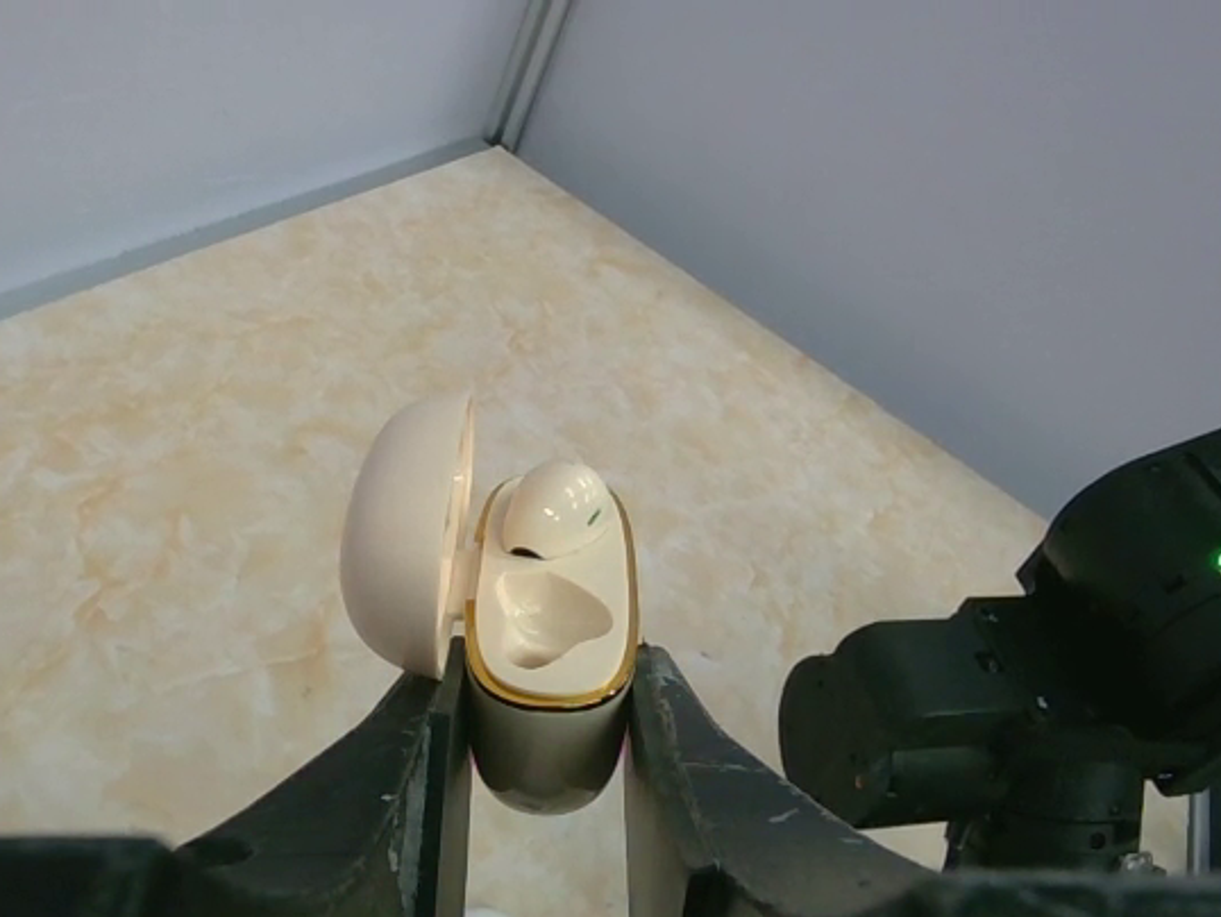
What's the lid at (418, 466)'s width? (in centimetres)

~1.4cm

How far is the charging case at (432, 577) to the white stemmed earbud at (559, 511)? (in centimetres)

~2.8cm

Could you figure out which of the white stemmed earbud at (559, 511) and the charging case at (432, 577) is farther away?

the white stemmed earbud

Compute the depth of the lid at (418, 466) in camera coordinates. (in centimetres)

~12.4cm

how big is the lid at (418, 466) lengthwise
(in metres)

~0.035m

